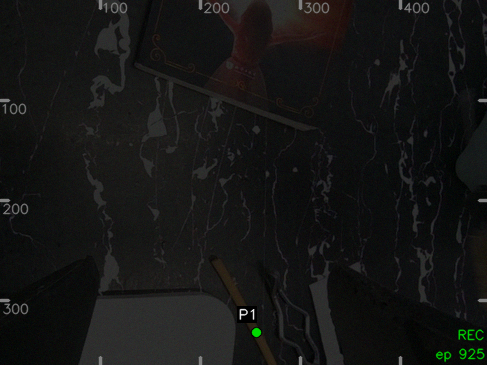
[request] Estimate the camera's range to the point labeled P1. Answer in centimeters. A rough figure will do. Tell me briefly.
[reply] About 33 centimetres from the camera.
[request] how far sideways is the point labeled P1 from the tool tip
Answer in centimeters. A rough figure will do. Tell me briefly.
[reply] Probably 4 centimetres to the right.
